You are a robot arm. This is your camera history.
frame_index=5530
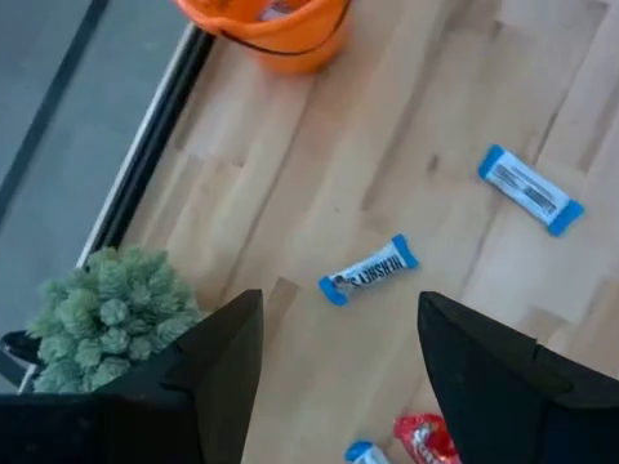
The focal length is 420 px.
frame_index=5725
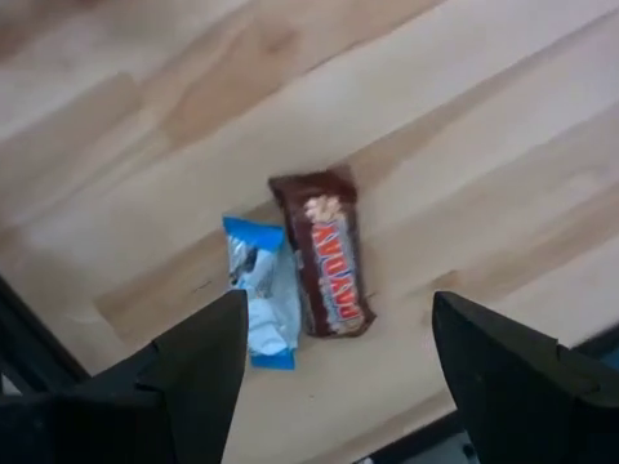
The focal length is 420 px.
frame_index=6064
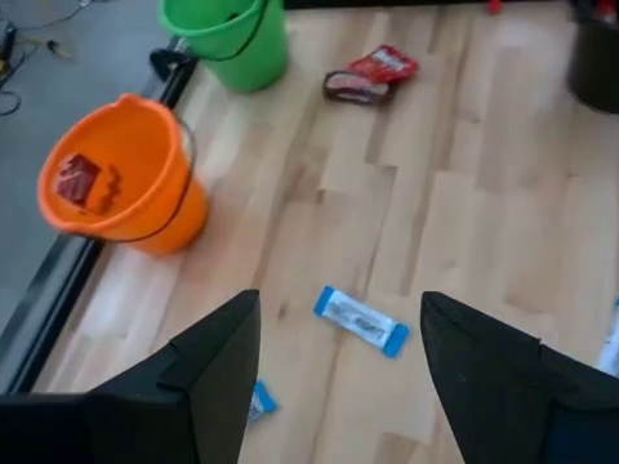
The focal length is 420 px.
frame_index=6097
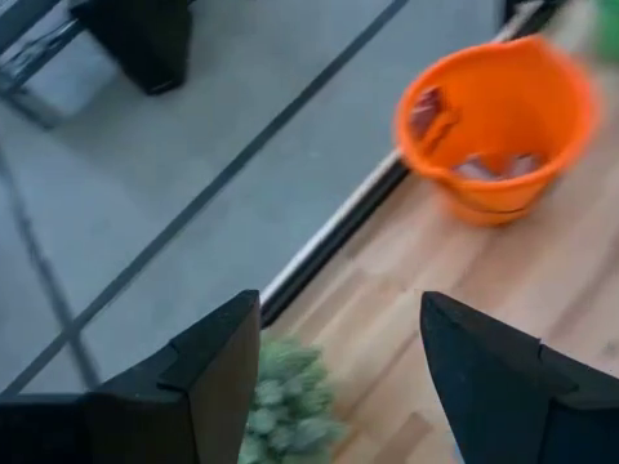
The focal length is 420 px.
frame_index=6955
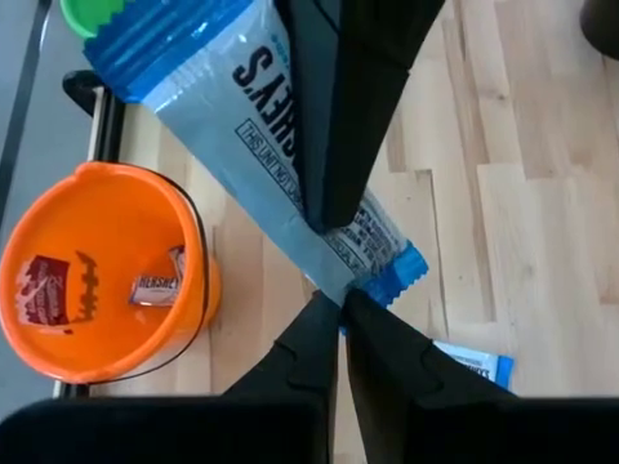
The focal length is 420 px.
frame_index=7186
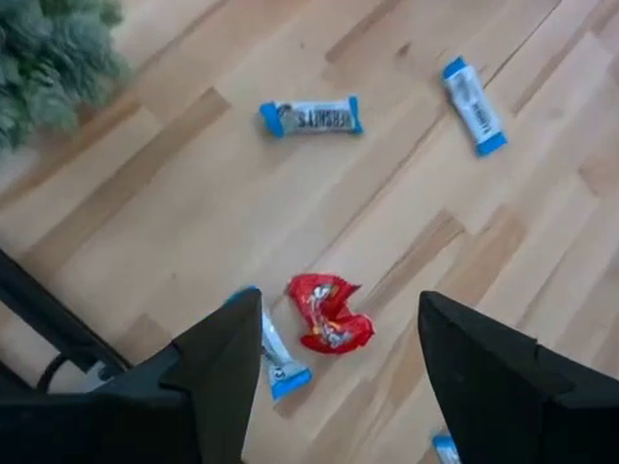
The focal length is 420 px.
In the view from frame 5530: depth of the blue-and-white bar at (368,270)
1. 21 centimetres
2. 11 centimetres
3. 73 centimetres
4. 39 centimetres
4. 39 centimetres
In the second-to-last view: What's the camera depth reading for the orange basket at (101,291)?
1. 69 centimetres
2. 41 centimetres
2. 41 centimetres
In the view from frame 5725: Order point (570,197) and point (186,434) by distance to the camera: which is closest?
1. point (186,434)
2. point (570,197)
1. point (186,434)
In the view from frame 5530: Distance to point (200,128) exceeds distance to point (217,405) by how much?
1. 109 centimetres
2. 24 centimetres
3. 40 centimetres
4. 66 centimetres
3. 40 centimetres
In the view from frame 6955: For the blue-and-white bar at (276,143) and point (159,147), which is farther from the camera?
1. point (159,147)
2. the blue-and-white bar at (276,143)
1. point (159,147)
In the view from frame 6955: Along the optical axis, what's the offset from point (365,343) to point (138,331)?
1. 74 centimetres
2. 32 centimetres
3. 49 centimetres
2. 32 centimetres
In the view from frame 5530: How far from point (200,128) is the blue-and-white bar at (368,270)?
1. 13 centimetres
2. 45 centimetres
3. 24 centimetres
3. 24 centimetres
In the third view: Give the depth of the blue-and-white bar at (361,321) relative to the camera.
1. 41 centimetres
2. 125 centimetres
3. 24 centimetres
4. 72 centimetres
1. 41 centimetres
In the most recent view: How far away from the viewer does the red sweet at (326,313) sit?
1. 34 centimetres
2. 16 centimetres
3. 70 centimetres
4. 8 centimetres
1. 34 centimetres
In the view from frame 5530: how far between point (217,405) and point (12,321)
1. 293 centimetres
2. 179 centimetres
2. 179 centimetres
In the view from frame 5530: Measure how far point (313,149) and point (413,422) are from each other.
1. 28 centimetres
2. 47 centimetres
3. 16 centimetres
1. 28 centimetres
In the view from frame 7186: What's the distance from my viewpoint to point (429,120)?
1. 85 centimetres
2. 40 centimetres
2. 40 centimetres
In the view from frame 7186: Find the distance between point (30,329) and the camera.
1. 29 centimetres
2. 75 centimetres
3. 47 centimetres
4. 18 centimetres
1. 29 centimetres
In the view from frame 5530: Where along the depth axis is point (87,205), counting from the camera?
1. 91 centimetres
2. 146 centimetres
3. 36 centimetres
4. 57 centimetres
2. 146 centimetres
